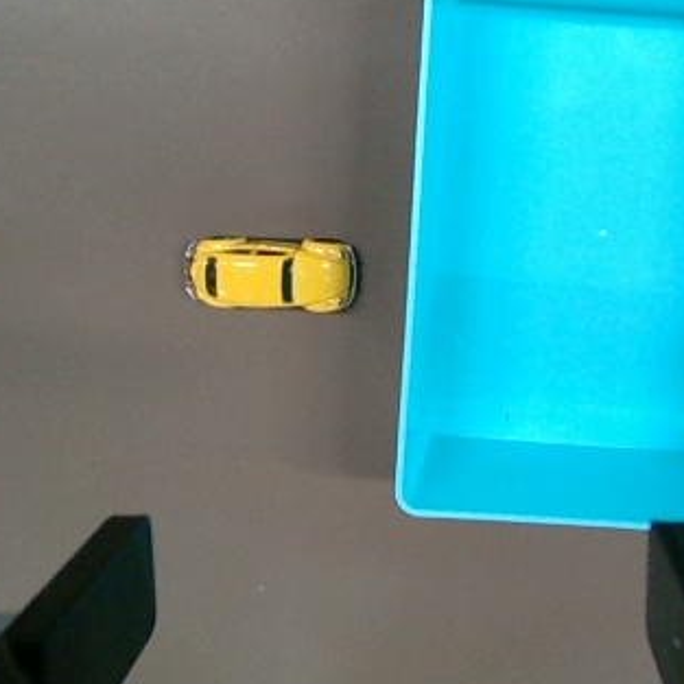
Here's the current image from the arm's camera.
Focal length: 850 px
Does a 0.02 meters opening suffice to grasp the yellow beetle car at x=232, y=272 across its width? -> nope
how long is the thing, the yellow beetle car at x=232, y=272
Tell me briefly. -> In real life, the yellow beetle car at x=232, y=272 is about 0.114 meters long.
